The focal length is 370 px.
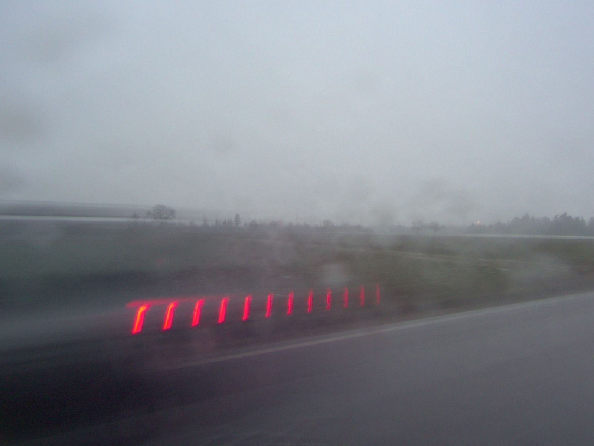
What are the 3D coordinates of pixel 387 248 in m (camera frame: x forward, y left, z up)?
(3.10, -0.77, -0.21)

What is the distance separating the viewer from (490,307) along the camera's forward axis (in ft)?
24.9

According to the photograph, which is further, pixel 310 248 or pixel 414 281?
pixel 414 281

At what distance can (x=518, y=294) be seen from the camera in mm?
9684

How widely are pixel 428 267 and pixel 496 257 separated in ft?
38.9

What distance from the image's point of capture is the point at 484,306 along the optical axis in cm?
820

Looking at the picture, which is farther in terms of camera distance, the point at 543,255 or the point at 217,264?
the point at 543,255

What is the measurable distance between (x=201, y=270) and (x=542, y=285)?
461 inches

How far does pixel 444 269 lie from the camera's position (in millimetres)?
25900

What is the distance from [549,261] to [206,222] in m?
36.2

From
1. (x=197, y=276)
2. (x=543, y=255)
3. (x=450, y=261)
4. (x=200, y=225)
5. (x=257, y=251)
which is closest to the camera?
(x=200, y=225)

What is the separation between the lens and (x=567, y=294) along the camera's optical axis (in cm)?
903

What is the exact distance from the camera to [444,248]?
4361 centimetres

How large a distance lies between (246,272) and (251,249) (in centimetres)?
16

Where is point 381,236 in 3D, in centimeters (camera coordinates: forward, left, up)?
(301, -69, -10)

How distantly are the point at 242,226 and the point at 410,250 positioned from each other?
43.0 m

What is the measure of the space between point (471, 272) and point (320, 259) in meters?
25.0

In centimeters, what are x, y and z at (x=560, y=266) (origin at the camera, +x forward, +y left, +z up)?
(2585, -1870, -297)

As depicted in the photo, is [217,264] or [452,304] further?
[452,304]

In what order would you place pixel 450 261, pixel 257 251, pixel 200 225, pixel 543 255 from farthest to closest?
pixel 543 255
pixel 450 261
pixel 257 251
pixel 200 225

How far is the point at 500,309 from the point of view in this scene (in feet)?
24.9

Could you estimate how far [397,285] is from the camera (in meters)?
2.76

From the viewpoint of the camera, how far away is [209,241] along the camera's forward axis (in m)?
2.43
